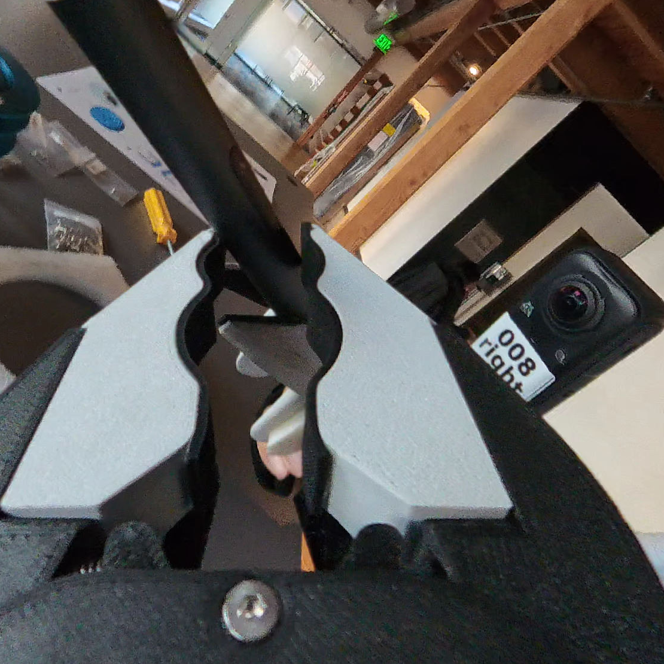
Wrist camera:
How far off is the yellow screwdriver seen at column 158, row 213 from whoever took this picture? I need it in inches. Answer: about 15.6 in
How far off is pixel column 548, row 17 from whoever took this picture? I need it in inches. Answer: about 98.6 in
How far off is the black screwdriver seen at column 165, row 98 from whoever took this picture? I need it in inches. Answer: about 3.3 in
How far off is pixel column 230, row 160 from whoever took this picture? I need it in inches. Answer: about 4.0 in
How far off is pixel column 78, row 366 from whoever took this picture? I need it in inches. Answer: about 3.2 in
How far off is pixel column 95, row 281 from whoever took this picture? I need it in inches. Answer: about 10.8 in
